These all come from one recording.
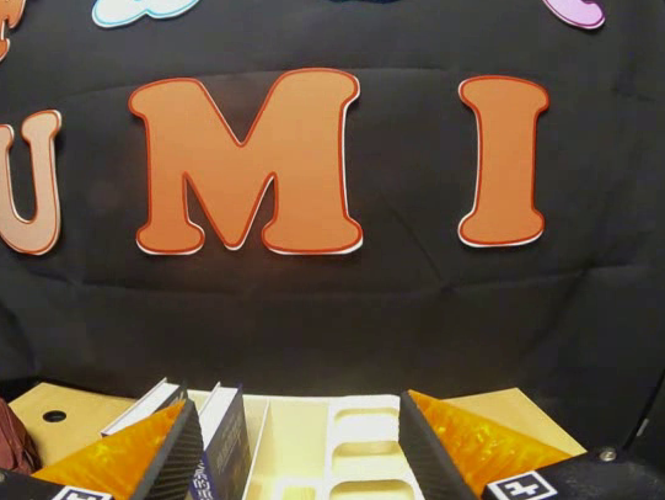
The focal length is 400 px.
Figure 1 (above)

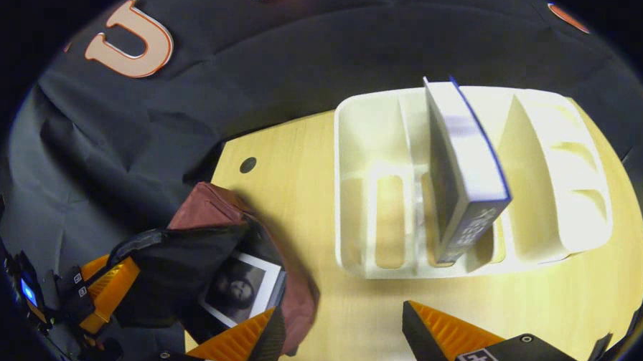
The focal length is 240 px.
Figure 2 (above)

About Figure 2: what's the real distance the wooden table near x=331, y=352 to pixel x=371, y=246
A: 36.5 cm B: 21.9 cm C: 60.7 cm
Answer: B
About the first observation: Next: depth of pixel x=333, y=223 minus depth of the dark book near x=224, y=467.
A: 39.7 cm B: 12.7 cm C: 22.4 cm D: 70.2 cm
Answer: C
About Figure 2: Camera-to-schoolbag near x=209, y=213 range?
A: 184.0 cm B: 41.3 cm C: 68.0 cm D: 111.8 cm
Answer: B
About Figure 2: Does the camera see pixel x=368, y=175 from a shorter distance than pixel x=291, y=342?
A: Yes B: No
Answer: B
